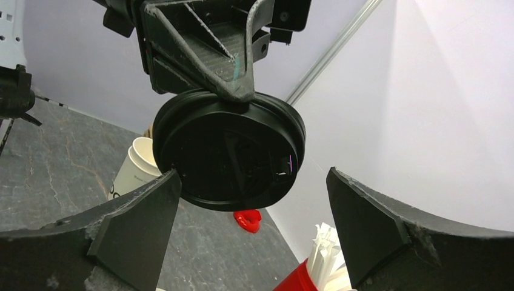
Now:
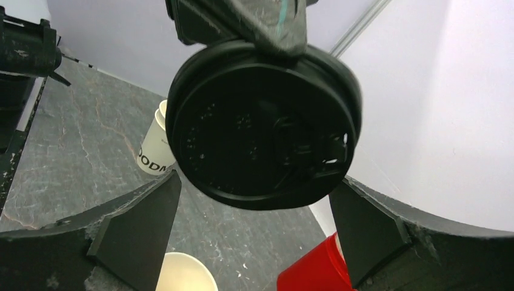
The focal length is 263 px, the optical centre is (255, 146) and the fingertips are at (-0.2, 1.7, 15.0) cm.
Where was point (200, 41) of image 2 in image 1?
[172, 91]
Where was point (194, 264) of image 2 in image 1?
out of view
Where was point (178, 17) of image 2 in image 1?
[153, 73]
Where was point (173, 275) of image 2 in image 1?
out of view
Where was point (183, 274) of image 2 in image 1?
out of view
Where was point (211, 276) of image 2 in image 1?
out of view
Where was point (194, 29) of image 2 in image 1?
[167, 82]
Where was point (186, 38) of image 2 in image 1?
[160, 88]
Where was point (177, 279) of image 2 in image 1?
out of view
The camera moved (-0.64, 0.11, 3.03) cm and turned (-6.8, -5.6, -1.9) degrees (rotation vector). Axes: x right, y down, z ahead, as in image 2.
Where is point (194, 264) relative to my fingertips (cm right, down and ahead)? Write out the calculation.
Same point in image 1: out of view, so can't triangulate
Estimated depth ≈ 29.1 cm
Right of the camera = (x - centre x) * depth / focal length = (194 - 255) * 29.1 / 263 = -6.7 cm
Down from the camera = (y - centre y) * depth / focal length = (264 - 146) * 29.1 / 263 = 13.1 cm
Offset = (right, down, depth) - fingertips = (-6.7, 13.1, 29.1) - (-0.2, 1.7, 15.0) = (-6.5, 11.4, 14.1) cm
Is that point where the fingertips would close? no
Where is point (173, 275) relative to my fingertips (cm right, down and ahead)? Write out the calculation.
Same point in image 1: out of view, so can't triangulate
Estimated depth ≈ 28.6 cm
Right of the camera ≈ -9.1 cm
Down from the camera ≈ 14.2 cm
Offset = (right, down, depth) - fingertips = (-9.1, 14.2, 28.6) - (-0.2, 1.7, 15.0) = (-8.9, 12.5, 13.6) cm
Is that point where the fingertips would close? no
